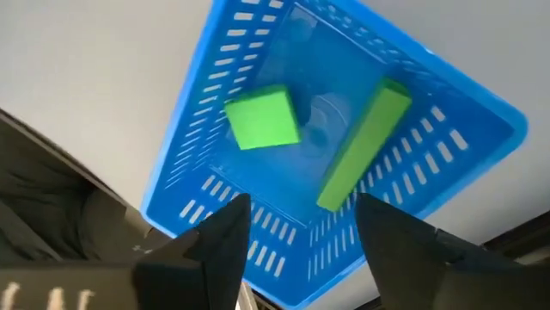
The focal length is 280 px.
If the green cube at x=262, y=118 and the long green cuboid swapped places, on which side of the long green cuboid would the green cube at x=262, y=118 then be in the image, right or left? Right.
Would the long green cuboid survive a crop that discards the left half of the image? Yes.
